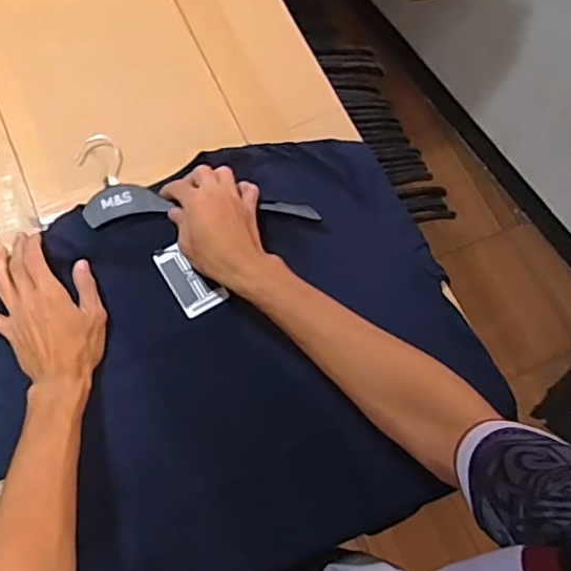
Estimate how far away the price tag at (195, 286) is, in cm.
64.2
